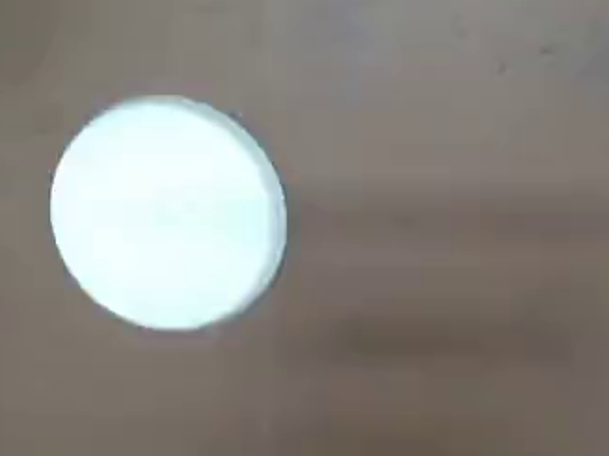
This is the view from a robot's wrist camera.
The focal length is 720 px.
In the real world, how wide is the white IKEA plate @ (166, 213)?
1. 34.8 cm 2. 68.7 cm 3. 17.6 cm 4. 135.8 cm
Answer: 3
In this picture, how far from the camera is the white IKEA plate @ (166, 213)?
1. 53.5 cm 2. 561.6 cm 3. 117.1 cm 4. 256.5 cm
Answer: 1
